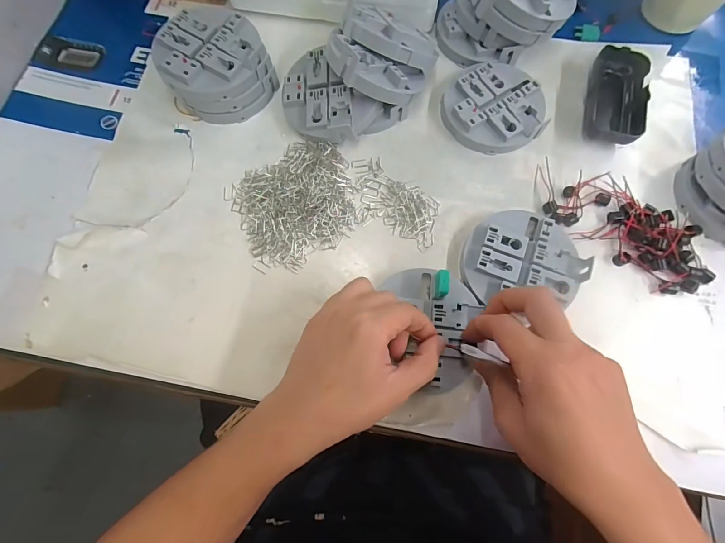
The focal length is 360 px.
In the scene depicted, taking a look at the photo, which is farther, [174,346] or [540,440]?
[174,346]

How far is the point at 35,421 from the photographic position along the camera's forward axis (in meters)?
1.017

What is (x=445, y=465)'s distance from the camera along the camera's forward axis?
1.330 ft

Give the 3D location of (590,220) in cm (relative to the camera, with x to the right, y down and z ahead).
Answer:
(22.1, -5.0, 35.2)

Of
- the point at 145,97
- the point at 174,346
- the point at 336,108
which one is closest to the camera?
the point at 174,346

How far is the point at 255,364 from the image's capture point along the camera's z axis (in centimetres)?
31.3

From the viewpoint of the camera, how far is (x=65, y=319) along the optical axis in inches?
12.75

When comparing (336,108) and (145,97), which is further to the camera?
(145,97)

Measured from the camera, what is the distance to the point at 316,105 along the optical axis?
0.359 metres

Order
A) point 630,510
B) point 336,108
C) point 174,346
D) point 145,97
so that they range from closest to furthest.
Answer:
point 630,510 < point 174,346 < point 336,108 < point 145,97

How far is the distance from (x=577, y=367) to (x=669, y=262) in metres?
0.196

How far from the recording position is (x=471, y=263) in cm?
32.9

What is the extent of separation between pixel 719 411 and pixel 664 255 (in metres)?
0.133

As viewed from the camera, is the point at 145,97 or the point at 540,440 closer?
the point at 540,440

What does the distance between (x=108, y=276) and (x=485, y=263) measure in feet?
1.133

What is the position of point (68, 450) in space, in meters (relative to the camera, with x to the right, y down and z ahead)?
(-0.878, 0.533, 1.086)

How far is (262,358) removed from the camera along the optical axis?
1.034ft

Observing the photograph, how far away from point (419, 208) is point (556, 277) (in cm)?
13.6

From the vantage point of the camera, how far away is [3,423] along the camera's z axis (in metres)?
0.975

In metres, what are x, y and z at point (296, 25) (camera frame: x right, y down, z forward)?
(-0.078, -0.291, 0.423)

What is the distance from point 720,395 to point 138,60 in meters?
0.663

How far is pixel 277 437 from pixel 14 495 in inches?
51.59

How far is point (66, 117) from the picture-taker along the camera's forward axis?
37.8 centimetres
